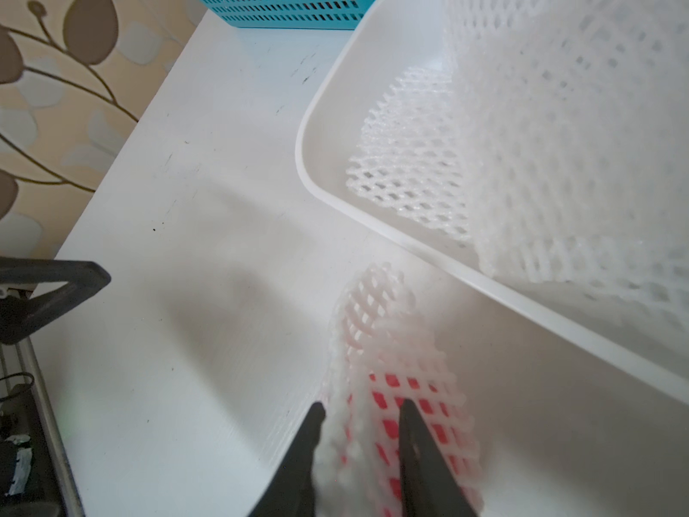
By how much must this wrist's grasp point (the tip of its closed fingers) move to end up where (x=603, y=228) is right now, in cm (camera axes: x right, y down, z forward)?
(7.6, -5.8, -1.0)

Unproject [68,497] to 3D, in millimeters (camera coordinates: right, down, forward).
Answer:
(-258, 209, 289)

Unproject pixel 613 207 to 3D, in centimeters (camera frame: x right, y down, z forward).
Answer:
(8.4, -1.5, 8.6)

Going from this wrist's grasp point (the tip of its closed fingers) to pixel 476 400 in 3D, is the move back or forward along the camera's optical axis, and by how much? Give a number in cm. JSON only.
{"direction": "forward", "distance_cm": 5.6}

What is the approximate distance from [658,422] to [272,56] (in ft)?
1.399

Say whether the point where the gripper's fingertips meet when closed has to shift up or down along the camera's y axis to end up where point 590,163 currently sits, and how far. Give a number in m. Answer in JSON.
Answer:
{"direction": "up", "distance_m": 0.078}

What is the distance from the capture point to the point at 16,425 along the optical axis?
13.59 inches

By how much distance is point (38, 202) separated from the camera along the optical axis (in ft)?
1.643

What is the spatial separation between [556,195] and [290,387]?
18.7 cm

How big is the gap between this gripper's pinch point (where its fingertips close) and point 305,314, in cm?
12.5

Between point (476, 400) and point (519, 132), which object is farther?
point (476, 400)

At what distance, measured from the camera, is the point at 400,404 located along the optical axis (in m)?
0.093

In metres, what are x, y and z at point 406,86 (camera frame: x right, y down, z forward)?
(0.045, -0.116, 0.205)

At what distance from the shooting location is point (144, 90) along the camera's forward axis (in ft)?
1.760

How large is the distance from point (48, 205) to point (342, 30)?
55.7 centimetres

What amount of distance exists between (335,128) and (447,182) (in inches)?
3.56

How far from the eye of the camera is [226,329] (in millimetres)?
250

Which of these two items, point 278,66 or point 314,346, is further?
point 278,66

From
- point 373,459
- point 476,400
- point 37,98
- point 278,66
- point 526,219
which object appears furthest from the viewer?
point 37,98

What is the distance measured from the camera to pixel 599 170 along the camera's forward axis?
89 millimetres

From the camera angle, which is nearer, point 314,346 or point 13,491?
point 314,346

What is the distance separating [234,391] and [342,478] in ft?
0.599

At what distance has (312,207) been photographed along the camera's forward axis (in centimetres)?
24.2

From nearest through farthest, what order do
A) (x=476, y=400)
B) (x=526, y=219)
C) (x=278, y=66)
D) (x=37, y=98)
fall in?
(x=526, y=219), (x=476, y=400), (x=278, y=66), (x=37, y=98)

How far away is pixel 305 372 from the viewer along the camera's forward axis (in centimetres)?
20.4

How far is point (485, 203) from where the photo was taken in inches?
4.33

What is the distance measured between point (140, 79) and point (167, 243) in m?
0.380
